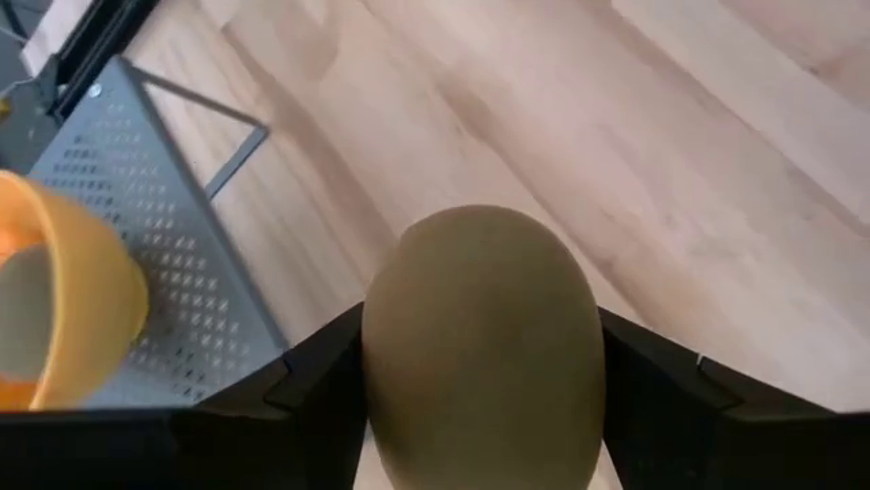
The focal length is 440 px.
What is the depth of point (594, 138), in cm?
33.4
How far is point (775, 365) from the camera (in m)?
0.28
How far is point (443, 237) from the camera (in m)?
0.08
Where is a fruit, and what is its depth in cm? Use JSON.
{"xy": [483, 346], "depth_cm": 7.3}
